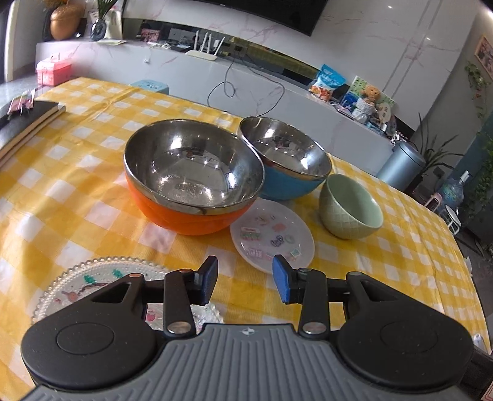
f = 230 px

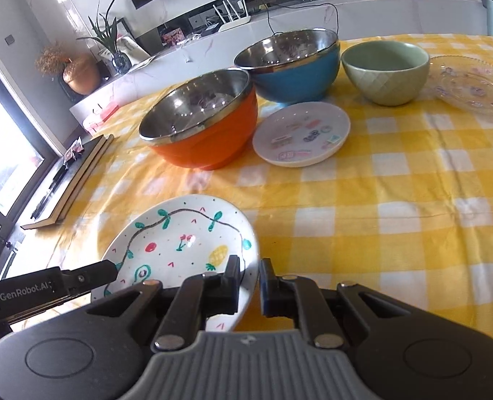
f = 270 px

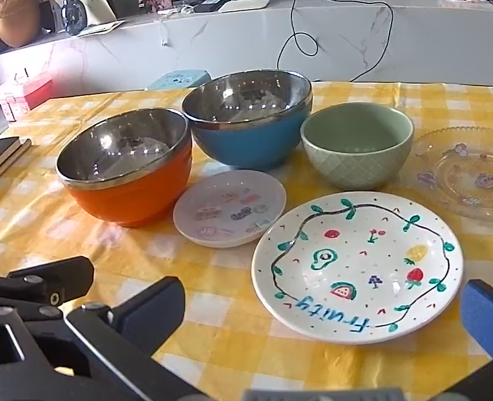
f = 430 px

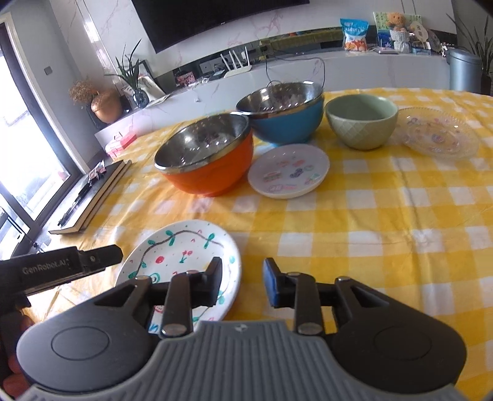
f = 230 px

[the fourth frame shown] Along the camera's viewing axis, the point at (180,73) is 1.612 metres out.
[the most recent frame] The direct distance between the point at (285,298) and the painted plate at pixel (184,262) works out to 0.149 metres.
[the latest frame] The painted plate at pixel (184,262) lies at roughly 0.215 metres from the camera.
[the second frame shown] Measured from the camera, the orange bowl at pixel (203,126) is 0.210 metres away.
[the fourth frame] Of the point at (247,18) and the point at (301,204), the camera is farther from the point at (247,18).
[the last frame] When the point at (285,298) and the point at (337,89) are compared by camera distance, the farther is the point at (337,89).
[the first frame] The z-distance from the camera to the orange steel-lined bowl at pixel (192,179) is 0.212 metres.
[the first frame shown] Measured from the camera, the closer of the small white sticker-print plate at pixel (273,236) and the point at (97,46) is the small white sticker-print plate at pixel (273,236).
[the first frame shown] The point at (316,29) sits 1.124 metres from the camera.
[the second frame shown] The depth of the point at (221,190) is 0.250 metres.
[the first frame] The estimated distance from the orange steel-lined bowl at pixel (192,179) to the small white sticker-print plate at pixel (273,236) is 0.102 metres.
